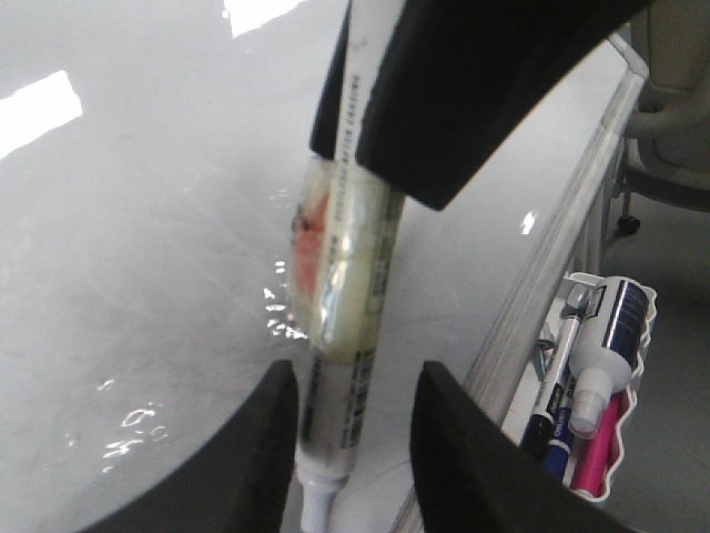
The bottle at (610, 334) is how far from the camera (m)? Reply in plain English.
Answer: In camera coordinates, the bottle at (610, 334) has a depth of 0.407 metres.
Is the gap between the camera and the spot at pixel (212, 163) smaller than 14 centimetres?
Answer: No
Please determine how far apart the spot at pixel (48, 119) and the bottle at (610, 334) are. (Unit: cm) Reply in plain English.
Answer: The spot at pixel (48, 119) and the bottle at (610, 334) are 38.3 centimetres apart.
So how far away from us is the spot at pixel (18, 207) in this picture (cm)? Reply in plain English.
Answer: The estimated depth of the spot at pixel (18, 207) from the camera is 16.0 centimetres.
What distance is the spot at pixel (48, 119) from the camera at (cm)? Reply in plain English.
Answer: The camera is separated from the spot at pixel (48, 119) by 17.5 centimetres.
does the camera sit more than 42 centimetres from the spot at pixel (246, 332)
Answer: No
